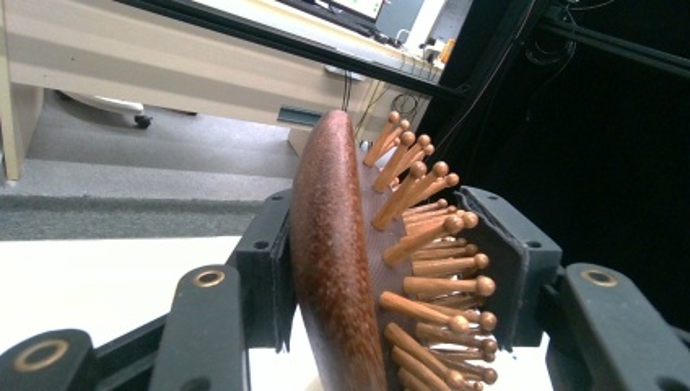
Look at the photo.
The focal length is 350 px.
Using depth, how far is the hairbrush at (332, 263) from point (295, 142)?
Roughly 78.8 in in a straight line.
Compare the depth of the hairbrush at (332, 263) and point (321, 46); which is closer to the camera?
The closer one is the hairbrush at (332, 263).
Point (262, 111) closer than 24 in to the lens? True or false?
False.
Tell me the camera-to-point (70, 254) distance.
11.3 in.
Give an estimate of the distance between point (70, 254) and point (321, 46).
Just about 33.0 in.
